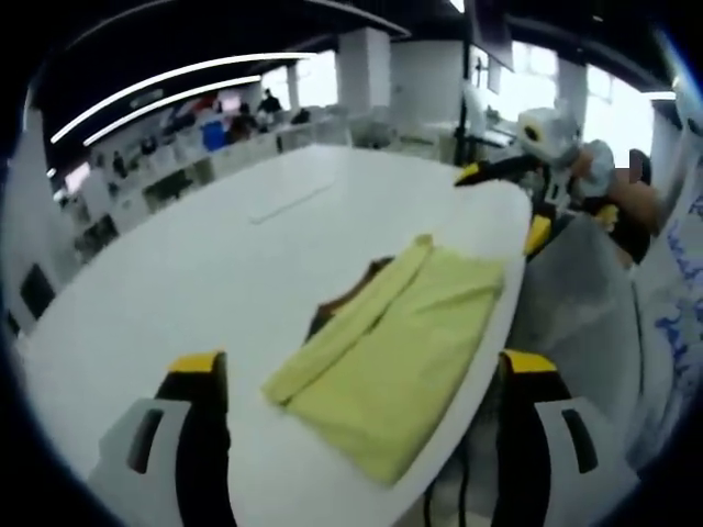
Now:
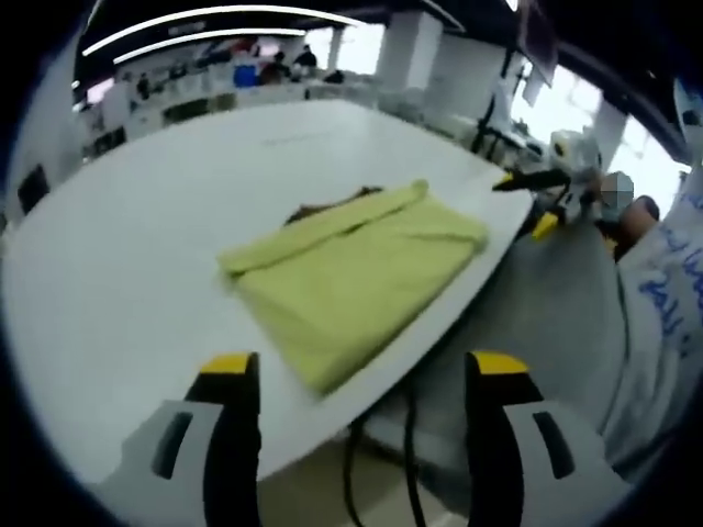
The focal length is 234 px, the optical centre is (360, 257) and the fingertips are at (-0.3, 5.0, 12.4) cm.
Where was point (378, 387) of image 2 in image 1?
[436, 461]
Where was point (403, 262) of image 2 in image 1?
[434, 340]
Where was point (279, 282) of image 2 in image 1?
[326, 400]
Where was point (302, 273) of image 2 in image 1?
[344, 385]
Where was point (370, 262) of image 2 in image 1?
[404, 352]
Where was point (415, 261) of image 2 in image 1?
[444, 335]
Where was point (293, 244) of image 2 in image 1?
[325, 357]
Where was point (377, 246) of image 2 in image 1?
[405, 331]
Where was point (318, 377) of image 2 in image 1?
[388, 473]
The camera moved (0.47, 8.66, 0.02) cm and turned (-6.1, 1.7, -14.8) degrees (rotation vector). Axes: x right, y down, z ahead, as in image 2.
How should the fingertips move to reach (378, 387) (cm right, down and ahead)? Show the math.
Same point in image 1: (436, 461)
Lens distortion: too large to triangulate
Depth by eye ≈ 17.8 cm
Right of the camera ≈ 1.6 cm
Down from the camera ≈ 11.1 cm
Offset = (right, down, depth) - fingertips = (1.6, 11.1, 17.8) - (-0.3, 5.0, 12.4) = (1.9, 6.1, 5.4) cm
Between the fingers? no
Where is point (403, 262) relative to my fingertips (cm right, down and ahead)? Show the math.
Same point in image 1: (434, 340)
Lens distortion: too large to triangulate
Depth by eye ≈ 27.8 cm
Right of the camera = (x - centre x) · depth / focal length = (403 - 360) · 27.8 / 234 = 5.1 cm
Down from the camera = (y - centre y) · depth / focal length = (262 - 257) · 27.8 / 234 = 0.6 cm
Offset = (right, down, depth) - fingertips = (5.1, 0.6, 27.8) - (-0.3, 5.0, 12.4) = (5.4, -4.4, 15.4) cm
Between the fingers? no
